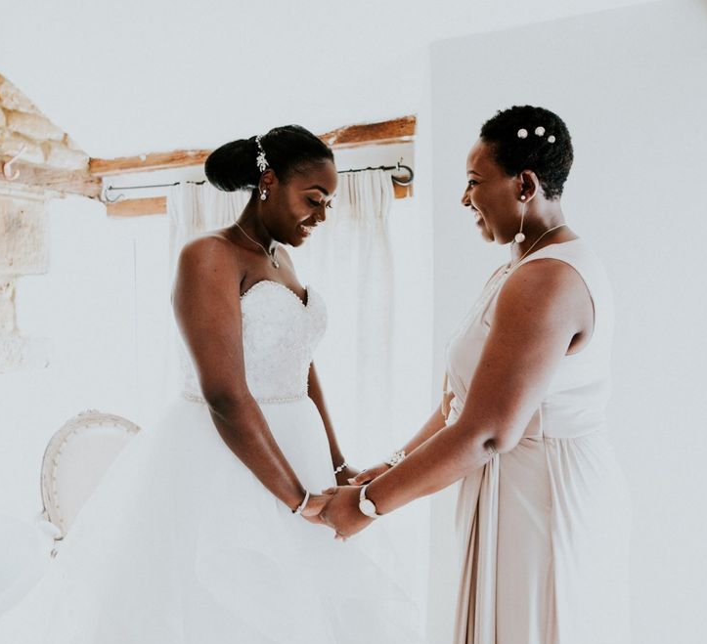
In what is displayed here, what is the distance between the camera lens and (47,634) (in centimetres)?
121

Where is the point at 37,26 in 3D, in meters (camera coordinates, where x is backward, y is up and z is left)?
(-2.02, 1.09, 1.16)

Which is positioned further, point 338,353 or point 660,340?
point 338,353

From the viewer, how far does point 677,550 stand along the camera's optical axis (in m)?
1.63

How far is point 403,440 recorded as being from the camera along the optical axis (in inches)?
89.8

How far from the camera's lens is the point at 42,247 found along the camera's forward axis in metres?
2.44

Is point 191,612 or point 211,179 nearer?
point 191,612

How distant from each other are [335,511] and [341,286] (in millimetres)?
1242

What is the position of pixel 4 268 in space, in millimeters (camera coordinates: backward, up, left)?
(-2287, 225, 1460)

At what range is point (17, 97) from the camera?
7.73ft

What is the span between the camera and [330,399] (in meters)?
2.37

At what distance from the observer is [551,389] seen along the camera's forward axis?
3.53 feet

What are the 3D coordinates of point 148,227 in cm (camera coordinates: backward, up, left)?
(-300, 52, 113)

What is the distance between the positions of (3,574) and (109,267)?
1.85 meters

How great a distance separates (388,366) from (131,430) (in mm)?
1012

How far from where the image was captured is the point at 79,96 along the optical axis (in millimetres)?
2324

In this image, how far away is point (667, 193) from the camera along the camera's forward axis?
1612 mm

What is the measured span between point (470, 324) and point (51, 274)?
2126 mm

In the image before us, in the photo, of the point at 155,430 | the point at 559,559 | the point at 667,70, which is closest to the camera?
the point at 559,559

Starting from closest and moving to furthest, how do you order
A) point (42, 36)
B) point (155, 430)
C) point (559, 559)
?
point (559, 559) < point (155, 430) < point (42, 36)

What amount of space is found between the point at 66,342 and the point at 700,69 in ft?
8.86

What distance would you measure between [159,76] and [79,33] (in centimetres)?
30

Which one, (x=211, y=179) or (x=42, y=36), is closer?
(x=211, y=179)
